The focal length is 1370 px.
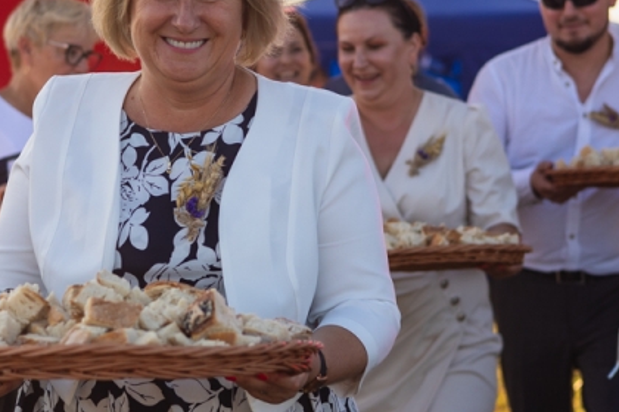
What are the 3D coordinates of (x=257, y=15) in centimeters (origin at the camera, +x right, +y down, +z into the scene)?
(-10, -38, 268)

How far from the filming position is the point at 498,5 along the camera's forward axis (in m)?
10.9

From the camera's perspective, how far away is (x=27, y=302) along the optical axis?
230 cm

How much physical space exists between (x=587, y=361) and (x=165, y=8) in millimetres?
2999

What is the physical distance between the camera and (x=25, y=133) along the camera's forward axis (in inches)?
198

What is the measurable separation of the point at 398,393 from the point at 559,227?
1.17 metres

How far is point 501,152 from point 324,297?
2198mm

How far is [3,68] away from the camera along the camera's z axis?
6.48 metres

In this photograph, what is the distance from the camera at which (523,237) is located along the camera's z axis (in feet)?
17.1

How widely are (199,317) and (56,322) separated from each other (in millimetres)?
267

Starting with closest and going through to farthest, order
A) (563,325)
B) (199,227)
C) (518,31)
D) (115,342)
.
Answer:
(115,342) < (199,227) < (563,325) < (518,31)

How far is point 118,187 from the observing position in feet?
8.27

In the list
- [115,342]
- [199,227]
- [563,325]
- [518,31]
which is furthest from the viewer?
[518,31]

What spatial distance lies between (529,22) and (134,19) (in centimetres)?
845

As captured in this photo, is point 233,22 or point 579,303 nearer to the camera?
point 233,22

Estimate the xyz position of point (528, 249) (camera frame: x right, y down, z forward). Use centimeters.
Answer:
(65, 13, 406)

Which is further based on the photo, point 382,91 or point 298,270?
point 382,91

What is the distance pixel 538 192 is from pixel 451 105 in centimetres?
50

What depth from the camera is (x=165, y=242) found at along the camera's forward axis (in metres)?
2.49

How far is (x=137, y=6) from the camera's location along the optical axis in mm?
2581

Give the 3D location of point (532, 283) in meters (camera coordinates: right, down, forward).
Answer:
(0.84, 0.29, 5.18)

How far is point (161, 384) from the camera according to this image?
2.44 m

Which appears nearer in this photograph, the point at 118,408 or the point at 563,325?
the point at 118,408
